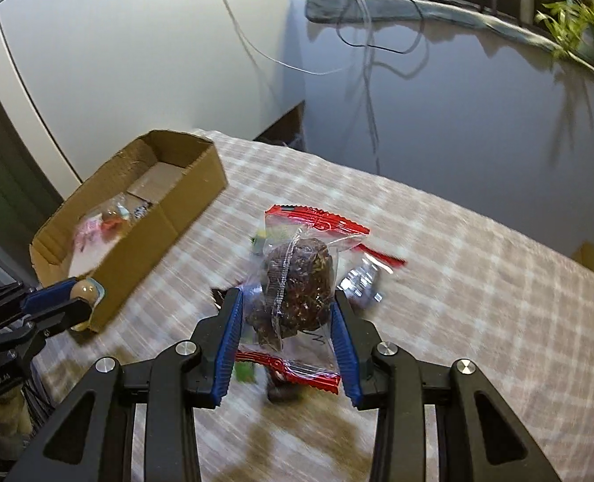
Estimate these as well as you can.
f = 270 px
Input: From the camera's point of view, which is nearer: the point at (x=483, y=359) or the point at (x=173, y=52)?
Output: the point at (x=483, y=359)
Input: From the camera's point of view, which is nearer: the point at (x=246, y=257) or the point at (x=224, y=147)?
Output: the point at (x=246, y=257)
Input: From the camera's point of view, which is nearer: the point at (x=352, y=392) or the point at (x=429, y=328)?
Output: the point at (x=352, y=392)
